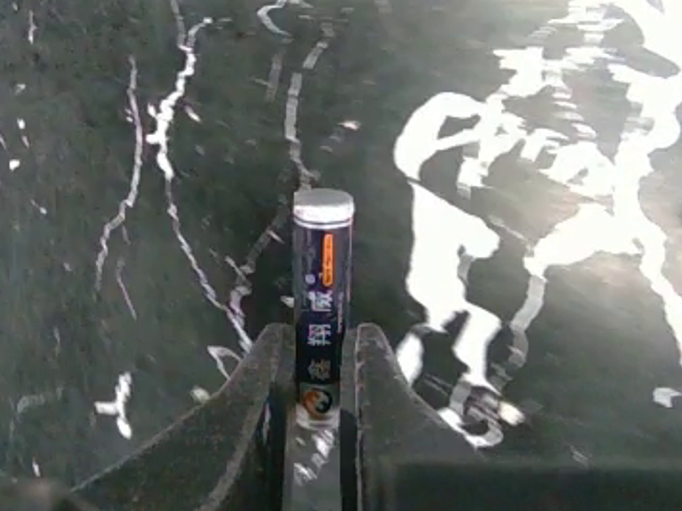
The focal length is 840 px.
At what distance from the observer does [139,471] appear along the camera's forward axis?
8.3 centimetres

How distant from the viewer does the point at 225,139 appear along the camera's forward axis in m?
0.176

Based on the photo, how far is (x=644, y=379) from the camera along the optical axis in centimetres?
18.7

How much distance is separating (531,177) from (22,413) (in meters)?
0.131

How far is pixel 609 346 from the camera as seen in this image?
18.5 cm

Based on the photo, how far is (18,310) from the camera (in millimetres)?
193

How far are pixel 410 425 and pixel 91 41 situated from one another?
0.378ft

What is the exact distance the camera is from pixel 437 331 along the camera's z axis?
0.613ft

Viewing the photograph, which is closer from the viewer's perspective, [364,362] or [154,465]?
[154,465]

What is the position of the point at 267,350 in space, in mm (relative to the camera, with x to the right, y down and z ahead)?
(-11, 14, 127)

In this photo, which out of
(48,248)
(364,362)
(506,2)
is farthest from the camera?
(48,248)

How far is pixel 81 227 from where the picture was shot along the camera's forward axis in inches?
7.28

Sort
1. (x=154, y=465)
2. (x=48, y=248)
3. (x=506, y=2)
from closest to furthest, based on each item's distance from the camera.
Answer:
(x=154, y=465), (x=506, y=2), (x=48, y=248)

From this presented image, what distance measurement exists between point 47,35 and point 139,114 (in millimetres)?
24

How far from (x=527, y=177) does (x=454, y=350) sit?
43mm

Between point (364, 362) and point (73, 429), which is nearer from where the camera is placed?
point (364, 362)

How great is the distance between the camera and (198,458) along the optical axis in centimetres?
8.7

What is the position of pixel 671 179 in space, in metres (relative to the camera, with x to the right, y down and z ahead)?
(0.069, -0.016, 0.172)

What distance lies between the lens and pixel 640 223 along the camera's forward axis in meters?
0.175

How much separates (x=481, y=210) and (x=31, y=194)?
0.098m

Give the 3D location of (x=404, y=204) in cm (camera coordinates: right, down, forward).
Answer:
(1.4, -1.1, 17.8)

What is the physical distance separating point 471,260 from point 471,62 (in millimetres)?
42
